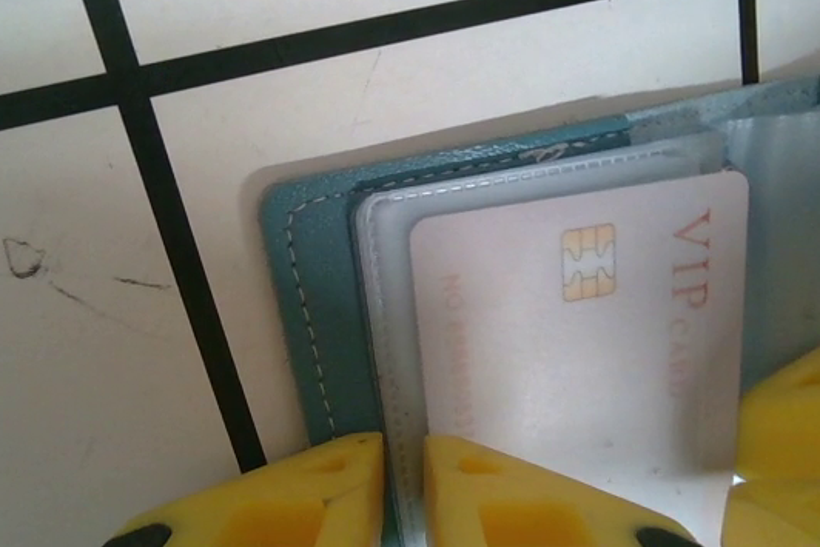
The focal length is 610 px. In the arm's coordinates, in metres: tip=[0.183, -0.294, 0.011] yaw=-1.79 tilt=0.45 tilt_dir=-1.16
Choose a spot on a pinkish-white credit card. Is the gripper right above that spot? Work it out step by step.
Pinkish-white credit card: at (584, 361)
Going straight down, the gripper lands at: (403, 461)
Gap right in the image: about 0.029 m
Gap up in the image: about 0.015 m
Image right, in the arm's axes = (cos(yaw), sin(yaw)) = (cos(-1.79), sin(-1.79)) = (-0.217, -0.976)
Image up, in the arm's axes = (-sin(yaw), cos(yaw)) = (0.976, -0.217)
Move = gap right * image right + gap up * image up = 0.029 * (-0.217, -0.976) + 0.015 * (0.976, -0.217) = (0.008, -0.032) m
Target = tip + move = (0.183, -0.294) + (0.008, -0.032) = (0.191, -0.326) m
Distance to move = sqrt(0.008^2 + (-0.032)^2) = 0.033 m
Lined up (within 0.02 m)? 0.033 >= 0.02, so no
